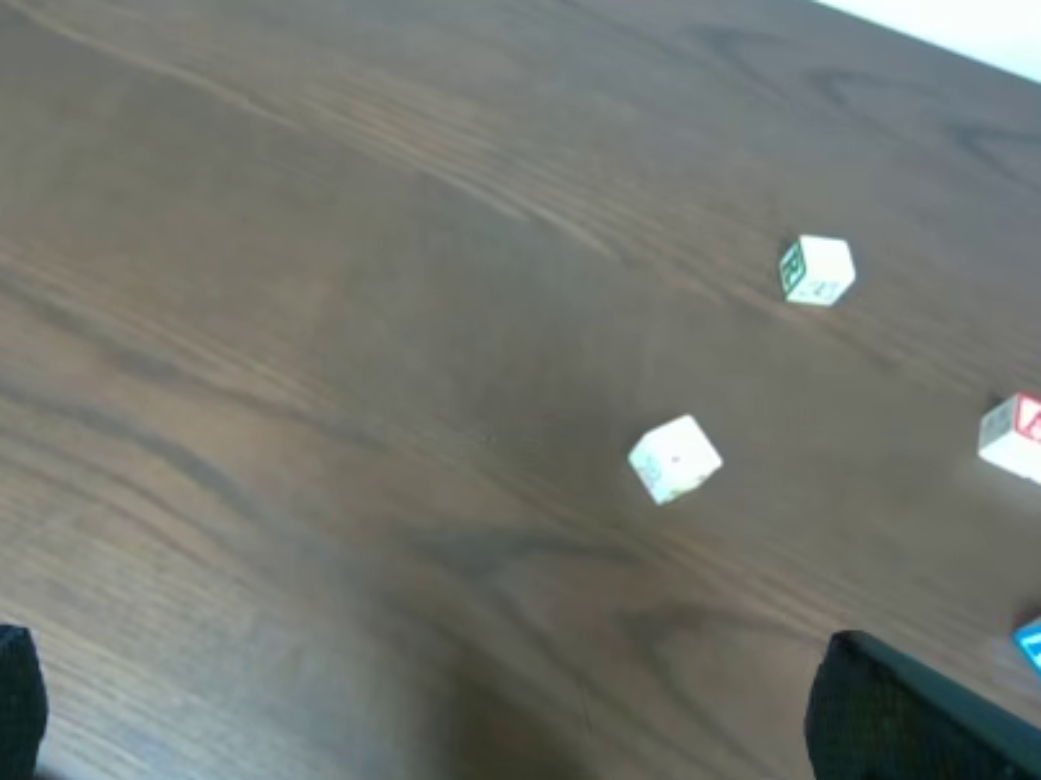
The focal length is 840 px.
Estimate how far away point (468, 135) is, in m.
0.56
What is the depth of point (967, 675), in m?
0.41
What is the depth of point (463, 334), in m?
0.48
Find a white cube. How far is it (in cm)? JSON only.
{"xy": [675, 461], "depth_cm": 42.4}
